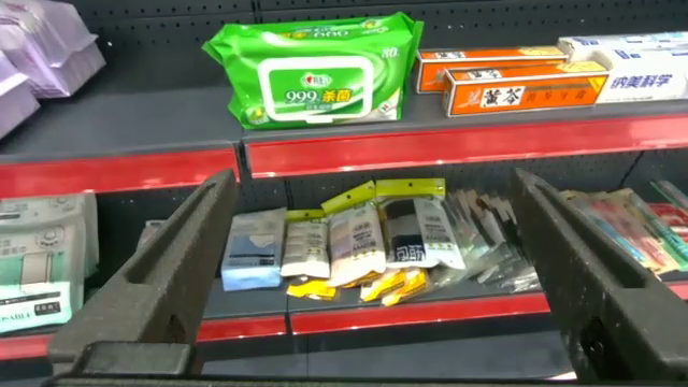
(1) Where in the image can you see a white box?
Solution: (634, 44)
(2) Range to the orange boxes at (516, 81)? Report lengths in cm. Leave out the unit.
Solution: 39.5
